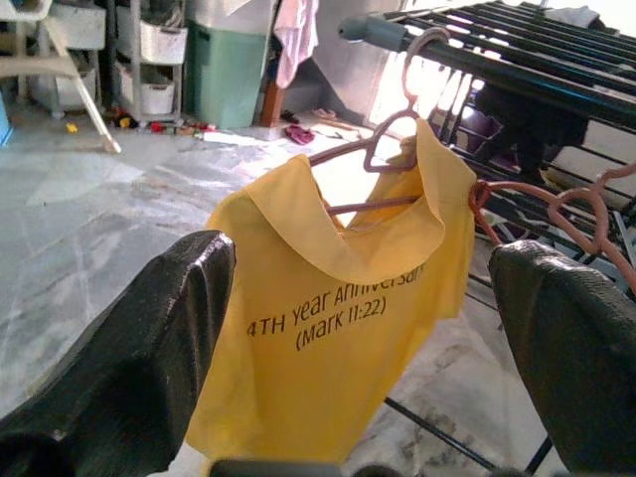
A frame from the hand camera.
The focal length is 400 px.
Measured from the camera, the yellow T-shirt near (339, 329) is 43.1 cm away.
The actual distance between the point at (558, 429) and the yellow T-shirt near (339, 329) is close to 36.0 cm.
The point at (542, 281) appears at a camera distance of 8.0 cm.
